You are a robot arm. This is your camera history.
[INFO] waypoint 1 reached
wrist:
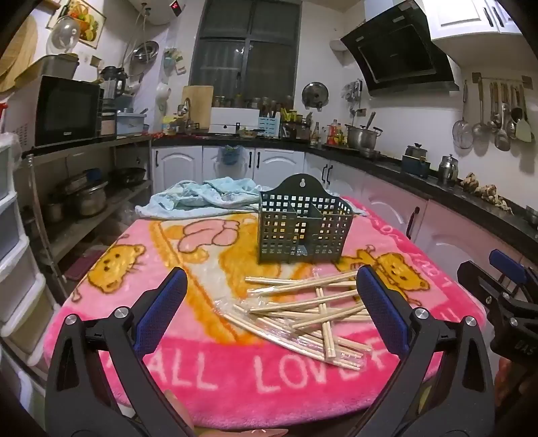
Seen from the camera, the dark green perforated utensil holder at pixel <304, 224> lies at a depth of 38.0 cm.
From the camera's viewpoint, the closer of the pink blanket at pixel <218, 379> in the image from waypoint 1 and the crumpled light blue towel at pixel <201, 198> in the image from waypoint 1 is the pink blanket.
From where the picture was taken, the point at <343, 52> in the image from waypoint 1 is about 175.4 cm away.
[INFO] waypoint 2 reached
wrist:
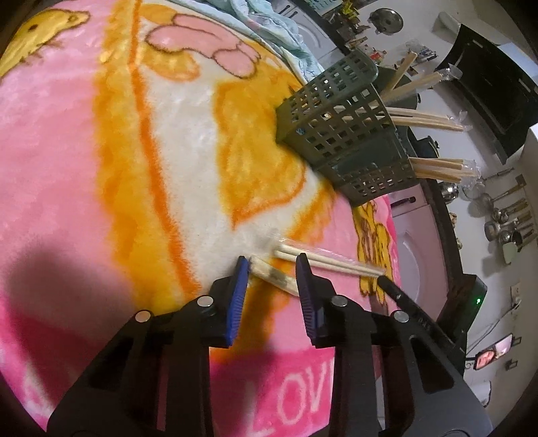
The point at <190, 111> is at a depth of 12.6 cm.
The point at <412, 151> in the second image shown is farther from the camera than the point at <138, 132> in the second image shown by 14.7 cm.
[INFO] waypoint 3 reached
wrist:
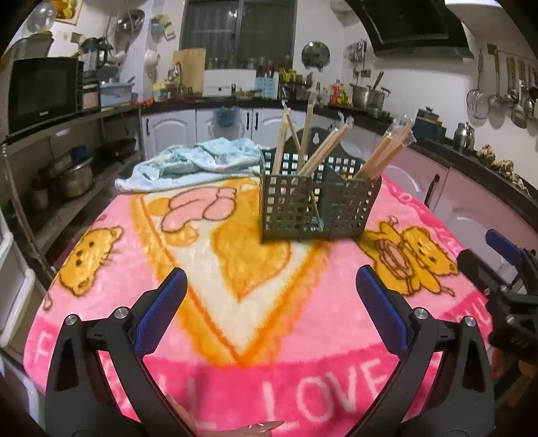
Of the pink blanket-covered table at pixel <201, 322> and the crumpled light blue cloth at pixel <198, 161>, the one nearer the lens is the pink blanket-covered table.
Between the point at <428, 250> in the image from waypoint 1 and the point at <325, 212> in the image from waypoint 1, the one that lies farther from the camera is the point at <428, 250> in the image from waypoint 1.
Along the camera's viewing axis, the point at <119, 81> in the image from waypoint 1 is 76.2 cm out.
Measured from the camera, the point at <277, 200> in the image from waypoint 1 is 41.7 cm away.
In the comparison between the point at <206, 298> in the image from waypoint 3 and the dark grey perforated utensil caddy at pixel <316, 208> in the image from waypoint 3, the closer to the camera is the point at <206, 298> in the image from waypoint 3.
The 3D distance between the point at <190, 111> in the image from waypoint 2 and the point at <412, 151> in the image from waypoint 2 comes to 29.1 cm.
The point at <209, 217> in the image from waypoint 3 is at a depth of 35.0 cm.
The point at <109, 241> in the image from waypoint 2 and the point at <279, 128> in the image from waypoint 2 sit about 18.0 cm from each other.
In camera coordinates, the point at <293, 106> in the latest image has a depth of 140.5 cm.
